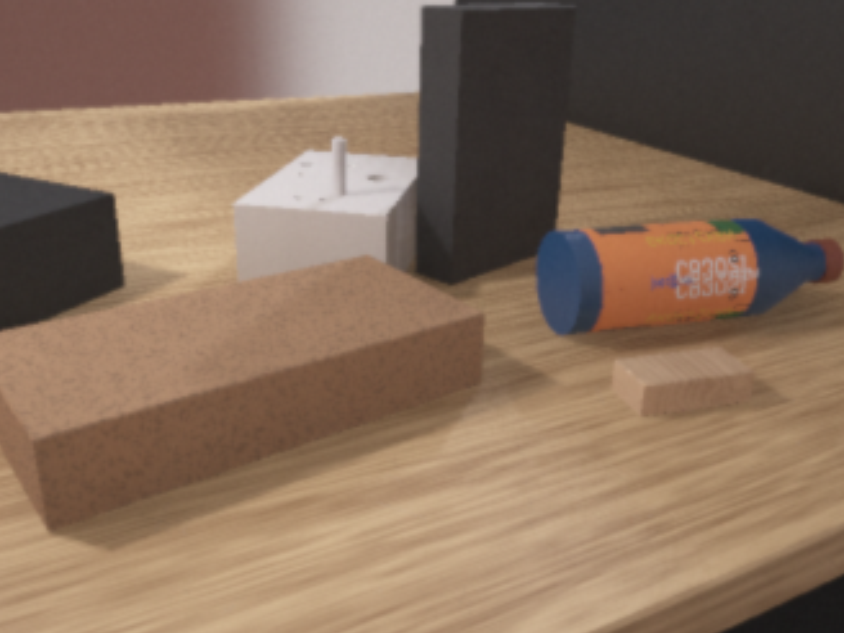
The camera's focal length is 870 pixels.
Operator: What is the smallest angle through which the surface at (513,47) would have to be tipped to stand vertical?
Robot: 0°
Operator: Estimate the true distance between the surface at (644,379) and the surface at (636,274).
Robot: 8.9 cm
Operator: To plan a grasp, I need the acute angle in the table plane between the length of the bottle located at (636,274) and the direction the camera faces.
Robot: 73°
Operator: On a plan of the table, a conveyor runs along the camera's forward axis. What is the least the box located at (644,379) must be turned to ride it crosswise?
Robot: 17°
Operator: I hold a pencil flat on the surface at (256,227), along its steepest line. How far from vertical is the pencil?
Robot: 0°
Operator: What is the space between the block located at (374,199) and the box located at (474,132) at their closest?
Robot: 0.7 cm
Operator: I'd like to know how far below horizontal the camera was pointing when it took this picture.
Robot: 23°
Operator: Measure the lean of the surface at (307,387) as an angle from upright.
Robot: 0°
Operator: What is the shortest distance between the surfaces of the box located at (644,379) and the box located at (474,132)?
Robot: 17.1 cm
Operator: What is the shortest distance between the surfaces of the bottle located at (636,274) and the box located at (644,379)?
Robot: 4.9 cm
